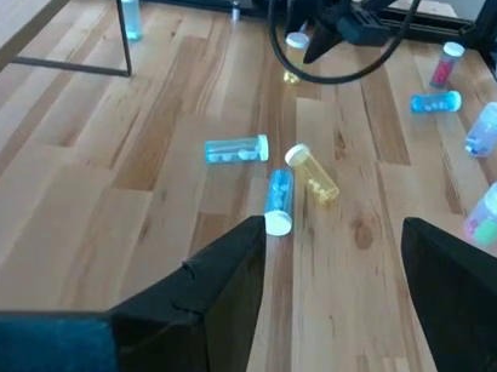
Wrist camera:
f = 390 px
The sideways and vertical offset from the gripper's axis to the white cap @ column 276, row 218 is 3.6 cm to the left and 10.2 cm down.
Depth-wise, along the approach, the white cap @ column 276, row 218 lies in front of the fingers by 20.9 cm.
